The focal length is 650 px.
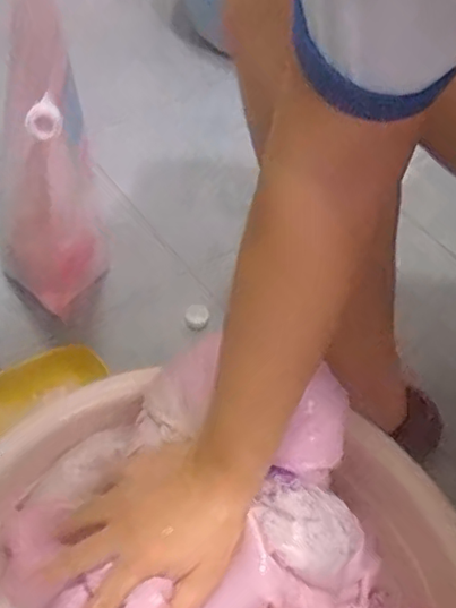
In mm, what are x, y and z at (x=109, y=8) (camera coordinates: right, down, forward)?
(-207, -508, 1124)

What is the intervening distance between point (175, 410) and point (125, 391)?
0.07m

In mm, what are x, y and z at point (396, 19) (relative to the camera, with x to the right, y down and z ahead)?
(69, -118, 277)

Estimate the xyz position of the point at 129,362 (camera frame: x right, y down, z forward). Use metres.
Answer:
(-0.110, 0.065, 0.711)

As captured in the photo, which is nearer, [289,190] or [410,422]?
[289,190]

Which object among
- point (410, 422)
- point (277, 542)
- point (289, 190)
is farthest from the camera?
point (410, 422)

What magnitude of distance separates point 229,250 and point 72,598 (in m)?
0.46

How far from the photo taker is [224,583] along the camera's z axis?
0.42m

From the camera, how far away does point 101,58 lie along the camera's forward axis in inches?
41.76

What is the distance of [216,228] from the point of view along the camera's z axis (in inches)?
34.10

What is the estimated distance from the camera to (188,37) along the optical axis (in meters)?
1.12

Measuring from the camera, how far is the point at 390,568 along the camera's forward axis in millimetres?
502

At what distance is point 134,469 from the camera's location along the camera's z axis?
0.45 meters

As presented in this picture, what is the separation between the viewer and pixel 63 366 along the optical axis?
0.65 meters

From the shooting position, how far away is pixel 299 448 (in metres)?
0.45

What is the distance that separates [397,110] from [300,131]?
0.05 m

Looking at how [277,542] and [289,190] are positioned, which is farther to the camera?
[277,542]

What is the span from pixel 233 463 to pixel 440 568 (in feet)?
0.62

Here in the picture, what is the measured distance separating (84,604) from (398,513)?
0.796 ft

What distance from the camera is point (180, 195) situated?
86.8 cm

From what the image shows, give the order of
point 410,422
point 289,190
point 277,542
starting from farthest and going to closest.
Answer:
point 410,422, point 277,542, point 289,190

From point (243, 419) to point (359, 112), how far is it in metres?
0.19
